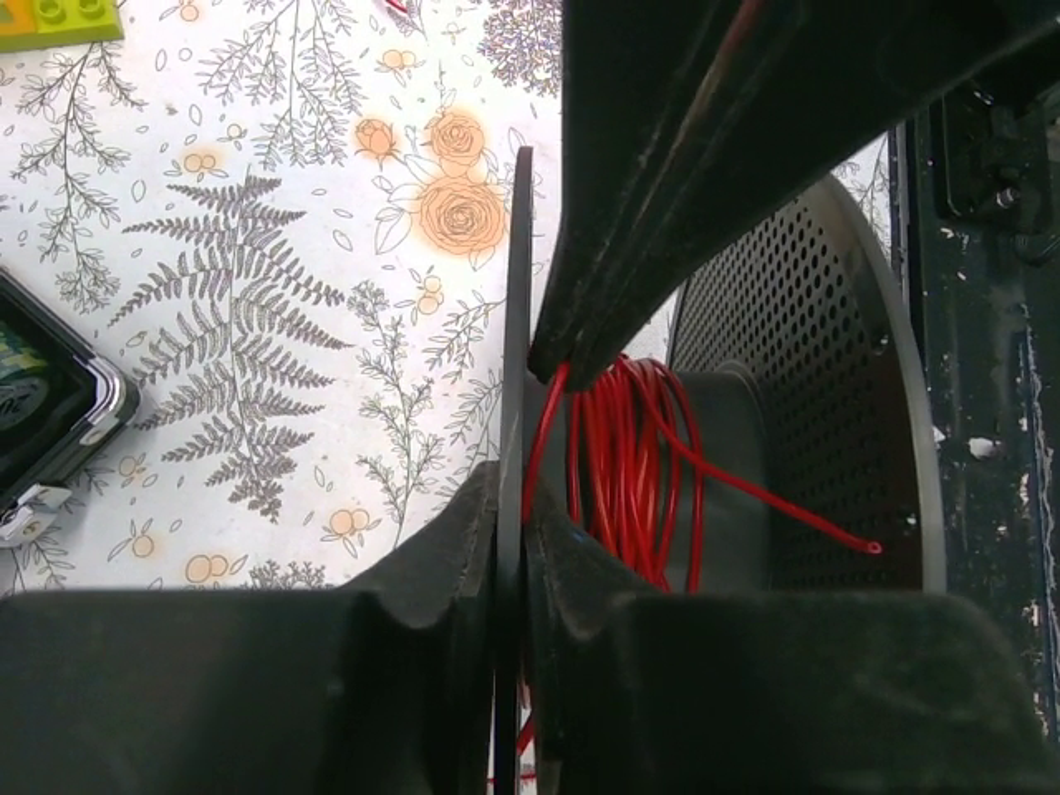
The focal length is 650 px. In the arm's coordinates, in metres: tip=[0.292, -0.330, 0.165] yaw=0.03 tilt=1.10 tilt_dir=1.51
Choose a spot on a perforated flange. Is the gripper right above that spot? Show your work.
Perforated flange: pixel (797, 305)
Going straight down, the gripper lands at: (461, 512)
Error right in the picture ≈ 0.065 m
Error up in the picture ≈ 0.040 m
Picture right, in the arm's axes = (cos(yaw), sin(yaw)) = (cos(0.03), sin(0.03)) = (1.000, 0.030)
Picture up, in the arm's axes = (-sin(yaw), cos(yaw)) = (-0.030, 1.000)
Move = error right × picture right + error up × picture up = 0.065 × (1.000, 0.030) + 0.040 × (-0.030, 1.000) = (0.064, 0.042) m
Target = tip + move = (0.292, -0.330) + (0.064, 0.042) = (0.356, -0.288) m
Length of the move = √(0.064² + 0.042²) = 0.077 m
Lined up (within 0.02 m)? 0.077 ≥ 0.02, so no
